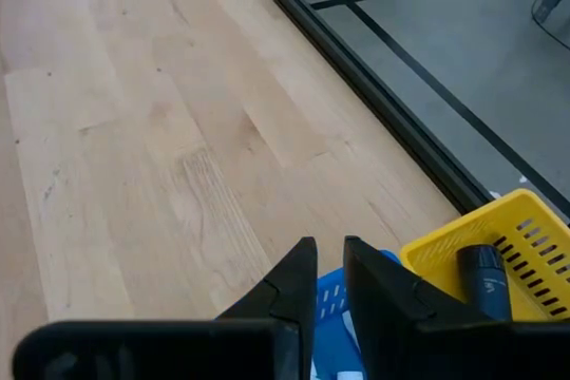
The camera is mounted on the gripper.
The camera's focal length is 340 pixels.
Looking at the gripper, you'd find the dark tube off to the right in this shot.
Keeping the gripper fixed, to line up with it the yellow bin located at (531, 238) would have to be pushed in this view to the left.
